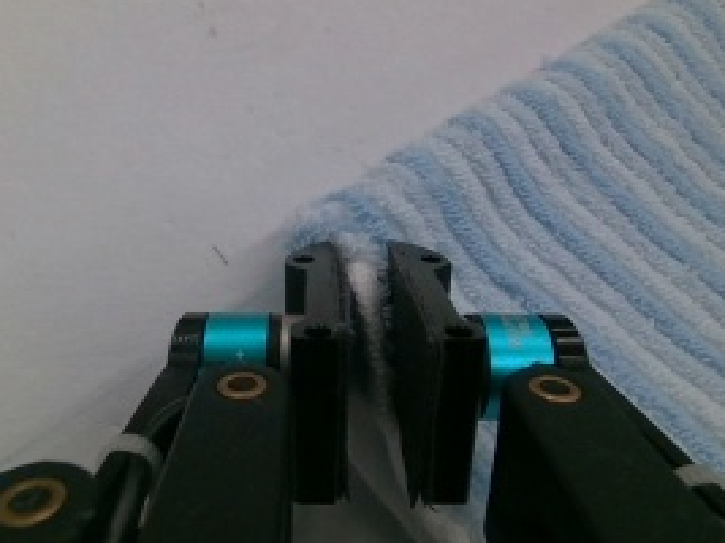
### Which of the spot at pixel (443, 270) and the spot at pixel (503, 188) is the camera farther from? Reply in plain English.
I'd go with the spot at pixel (503, 188).

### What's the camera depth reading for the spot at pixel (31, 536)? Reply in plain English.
Maybe 0.049 m.

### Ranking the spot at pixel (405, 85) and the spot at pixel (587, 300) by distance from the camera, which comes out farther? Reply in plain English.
It's the spot at pixel (405, 85).

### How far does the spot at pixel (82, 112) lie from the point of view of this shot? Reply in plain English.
Roughly 0.132 m from the viewpoint.

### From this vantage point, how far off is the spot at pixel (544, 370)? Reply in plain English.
0.074 m from the camera.

